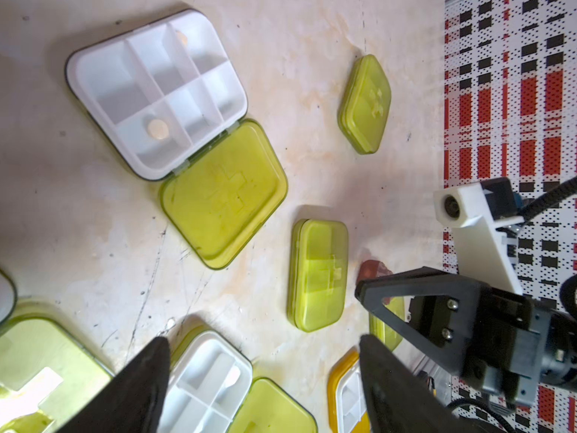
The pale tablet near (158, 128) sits 12 cm from the gripper's fingertips.
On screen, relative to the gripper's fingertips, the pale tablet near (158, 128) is higher.
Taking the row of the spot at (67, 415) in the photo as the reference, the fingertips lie above it.
